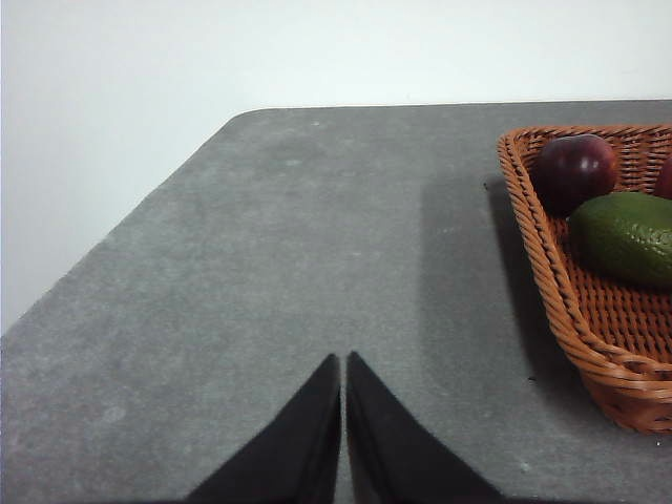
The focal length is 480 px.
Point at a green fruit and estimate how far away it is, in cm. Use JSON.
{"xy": [620, 230], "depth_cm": 28.8}
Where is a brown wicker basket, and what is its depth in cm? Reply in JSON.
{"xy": [612, 326], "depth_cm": 27.6}
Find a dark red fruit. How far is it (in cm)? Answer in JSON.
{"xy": [572, 172], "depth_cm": 35.4}
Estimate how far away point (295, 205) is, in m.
0.454
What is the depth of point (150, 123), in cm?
76.0
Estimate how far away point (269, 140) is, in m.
0.637
